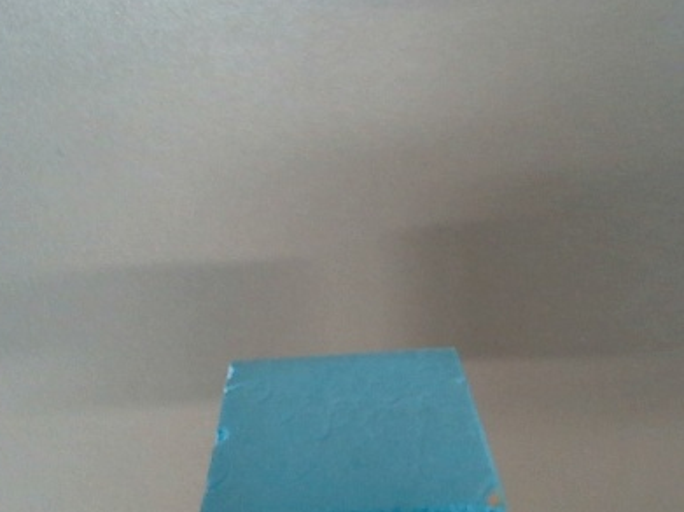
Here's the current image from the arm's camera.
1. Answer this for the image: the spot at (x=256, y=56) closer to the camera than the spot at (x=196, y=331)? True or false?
True
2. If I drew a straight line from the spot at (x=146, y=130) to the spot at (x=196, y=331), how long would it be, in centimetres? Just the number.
8.4
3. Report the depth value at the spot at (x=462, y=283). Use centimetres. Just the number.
26.7
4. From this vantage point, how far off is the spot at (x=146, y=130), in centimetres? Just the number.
25.4
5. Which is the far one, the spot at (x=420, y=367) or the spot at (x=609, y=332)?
spot at (x=609, y=332)
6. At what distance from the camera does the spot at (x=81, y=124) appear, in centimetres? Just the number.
25.5
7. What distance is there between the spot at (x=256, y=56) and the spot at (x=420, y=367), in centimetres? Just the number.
13.1
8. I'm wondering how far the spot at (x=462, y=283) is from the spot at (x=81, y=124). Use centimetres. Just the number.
15.3
